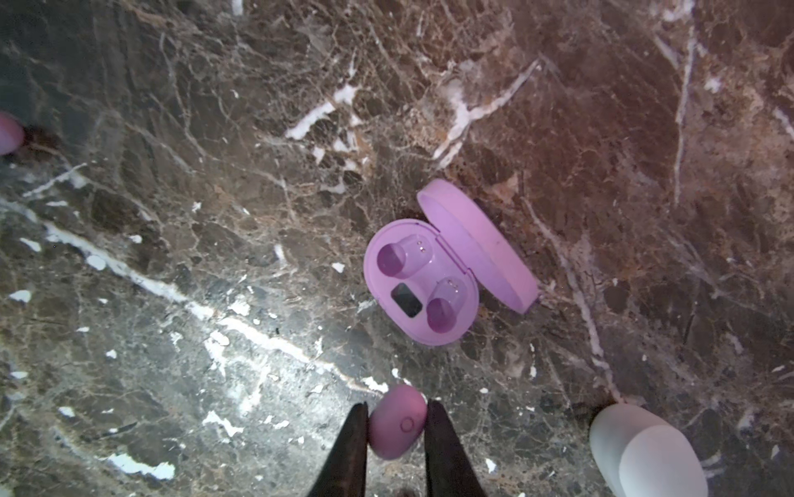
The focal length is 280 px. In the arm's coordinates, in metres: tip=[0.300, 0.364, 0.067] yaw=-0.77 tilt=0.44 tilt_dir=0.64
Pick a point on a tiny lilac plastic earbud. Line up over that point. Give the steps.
Tiny lilac plastic earbud: at (398, 416)
Spot straight below the gripper: (390, 417)
Error right in the picture ≈ 0.002 m
Error up in the picture ≈ 0.005 m
Picture right, in the arm's axes = (cos(yaw), sin(yaw)) = (cos(-0.77), sin(-0.77)) = (0.718, -0.696)
Picture up, in the arm's axes = (-sin(yaw), cos(yaw)) = (0.696, 0.718)
Move = error right · picture right + error up · picture up = 0.002 · (0.718, -0.696) + 0.005 · (0.696, 0.718) = (0.005, 0.002) m
Goal = tip + move = (0.300, 0.364) + (0.005, 0.002) = (0.305, 0.366) m
Length of the move = √(0.005² + 0.002²) = 0.005 m
Lined up before the move (within 0.02 m)? 0.005 < 0.02, so yes
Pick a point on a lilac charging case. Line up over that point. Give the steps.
Lilac charging case: at (426, 263)
Spot straight below the gripper: (390, 417)
Error right in the picture ≈ 0.018 m
Error up in the picture ≈ 0.047 m
Picture right, in the arm's axes = (cos(yaw), sin(yaw)) = (cos(-0.77), sin(-0.77)) = (0.718, -0.696)
Picture up, in the arm's axes = (-sin(yaw), cos(yaw)) = (0.696, 0.718)
Move = error right · picture right + error up · picture up = 0.018 · (0.718, -0.696) + 0.047 · (0.696, 0.718) = (0.046, 0.021) m
Goal = tip + move = (0.300, 0.364) + (0.046, 0.021) = (0.346, 0.385) m
Length of the move = √(0.046² + 0.021²) = 0.051 m
Lined up before the move (within 0.02 m)? 0.051 ≥ 0.02, so no
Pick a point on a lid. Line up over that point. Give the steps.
Lid: at (478, 244)
Spot straight below the gripper: (390, 417)
Error right in the picture ≈ 0.029 m
Error up in the picture ≈ 0.055 m
Picture right, in the arm's axes = (cos(yaw), sin(yaw)) = (cos(-0.77), sin(-0.77)) = (0.718, -0.696)
Picture up, in the arm's axes = (-sin(yaw), cos(yaw)) = (0.696, 0.718)
Move = error right · picture right + error up · picture up = 0.029 · (0.718, -0.696) + 0.055 · (0.696, 0.718) = (0.059, 0.019) m
Goal = tip + move = (0.300, 0.364) + (0.059, 0.019) = (0.359, 0.383) m
Length of the move = √(0.059² + 0.019²) = 0.062 m
Lined up before the move (within 0.02 m)? 0.062 ≥ 0.02, so no
